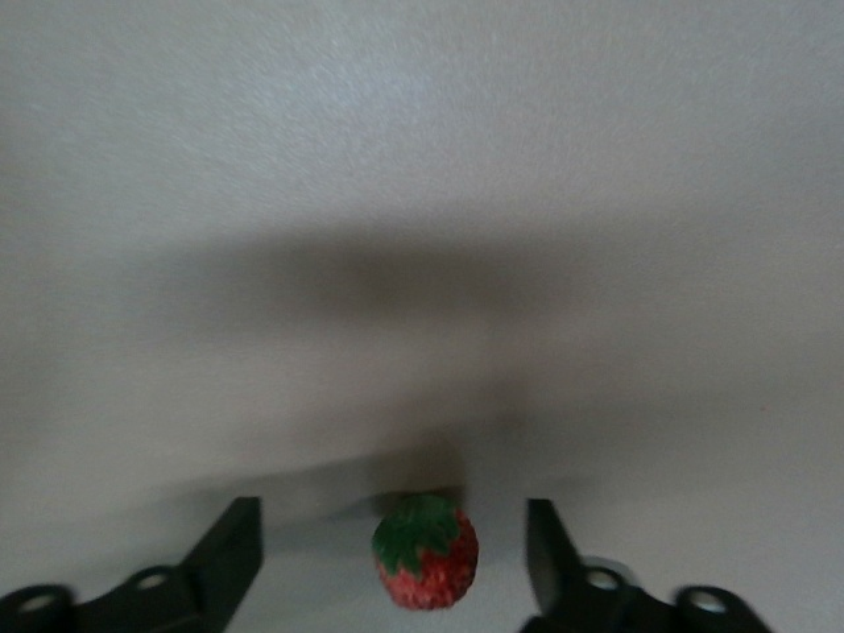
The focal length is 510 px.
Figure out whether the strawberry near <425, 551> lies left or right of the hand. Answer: right
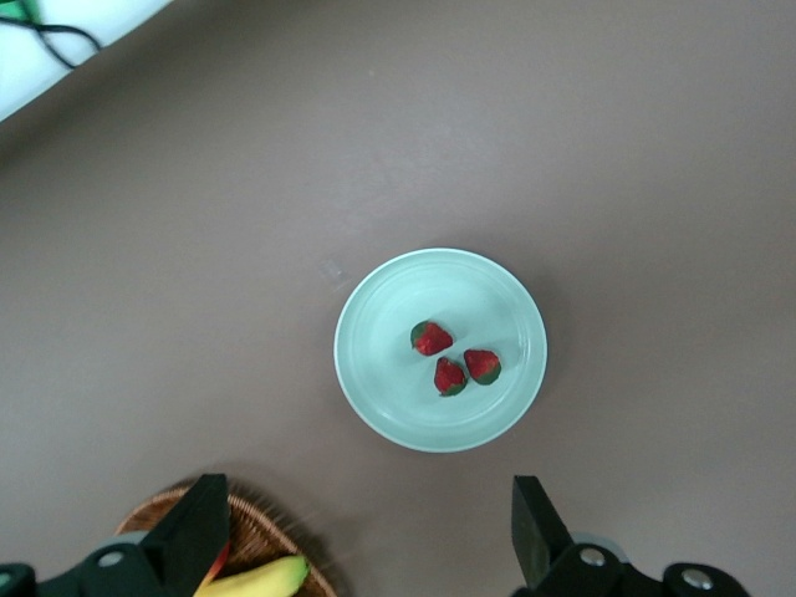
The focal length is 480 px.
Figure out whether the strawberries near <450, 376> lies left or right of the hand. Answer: right
